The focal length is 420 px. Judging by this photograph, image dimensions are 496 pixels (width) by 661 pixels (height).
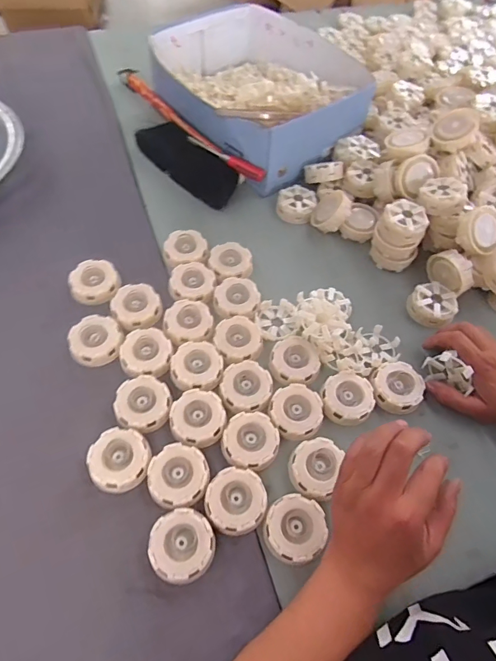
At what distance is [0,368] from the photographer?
59.1 cm

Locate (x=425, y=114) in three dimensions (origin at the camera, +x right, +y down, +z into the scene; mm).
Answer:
(307, -374, 732)

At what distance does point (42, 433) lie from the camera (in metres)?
0.52

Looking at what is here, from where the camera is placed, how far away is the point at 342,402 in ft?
1.63

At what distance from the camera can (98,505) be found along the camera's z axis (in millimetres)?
446

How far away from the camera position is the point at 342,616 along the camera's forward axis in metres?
0.34

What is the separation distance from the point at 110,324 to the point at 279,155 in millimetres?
356

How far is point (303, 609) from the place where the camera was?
35.7 cm

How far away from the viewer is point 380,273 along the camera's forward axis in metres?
0.63

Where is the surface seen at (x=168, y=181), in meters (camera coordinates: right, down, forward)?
(-0.131, -0.245, 0.697)

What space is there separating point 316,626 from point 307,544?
71mm

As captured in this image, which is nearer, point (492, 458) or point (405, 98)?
point (492, 458)

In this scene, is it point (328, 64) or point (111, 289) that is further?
point (328, 64)

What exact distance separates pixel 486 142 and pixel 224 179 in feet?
1.26

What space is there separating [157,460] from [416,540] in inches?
9.88

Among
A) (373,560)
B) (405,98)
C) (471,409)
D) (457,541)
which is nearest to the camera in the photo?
(373,560)

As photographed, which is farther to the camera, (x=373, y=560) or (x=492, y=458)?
(x=492, y=458)

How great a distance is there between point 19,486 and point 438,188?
64.4 cm

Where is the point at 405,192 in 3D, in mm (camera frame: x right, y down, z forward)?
(231, -203, 622)

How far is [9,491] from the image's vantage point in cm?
46.4

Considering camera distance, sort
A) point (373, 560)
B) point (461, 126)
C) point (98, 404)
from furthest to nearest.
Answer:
1. point (461, 126)
2. point (98, 404)
3. point (373, 560)

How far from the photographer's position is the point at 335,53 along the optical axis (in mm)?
734

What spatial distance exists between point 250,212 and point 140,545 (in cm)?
49.5
